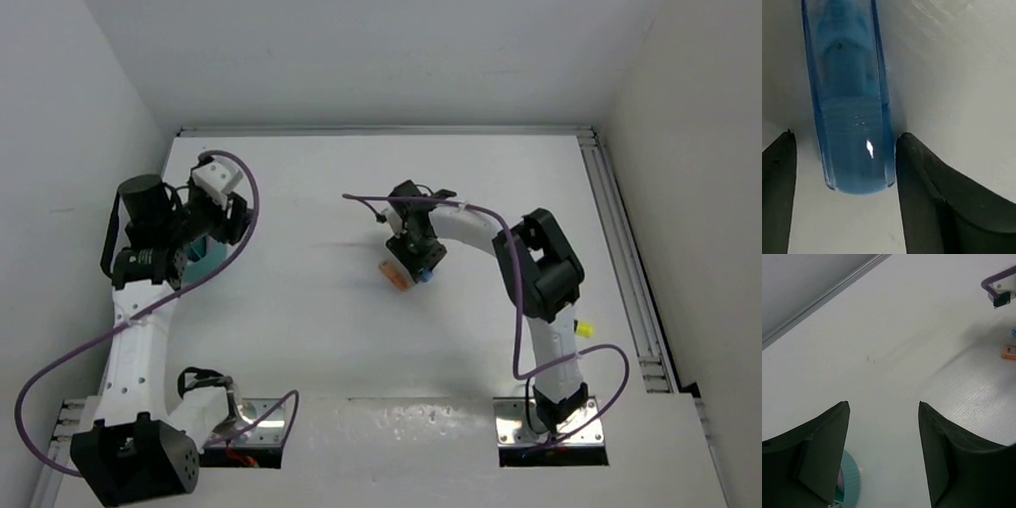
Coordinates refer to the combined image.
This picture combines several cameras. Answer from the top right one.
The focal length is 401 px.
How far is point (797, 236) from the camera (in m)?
0.189
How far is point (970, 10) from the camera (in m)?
0.117
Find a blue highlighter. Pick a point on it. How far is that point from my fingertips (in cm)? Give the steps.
Where the fingertips would meet: pixel (846, 140), depth ~ 14.9 cm
Blue highlighter: pixel (846, 87), depth ~ 12.0 cm
Ahead = object depth - fingertip depth = 12.0 - 14.9 = -2.9 cm
Right of the fingertips ~ 0.1 cm
Down from the fingertips ~ -2.0 cm
Straight-line distance = sqrt(ahead**2 + right**2 + down**2) = sqrt((-2.9)**2 + 0.1**2 + (-2.0)**2) = 3.5 cm
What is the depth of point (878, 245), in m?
0.195
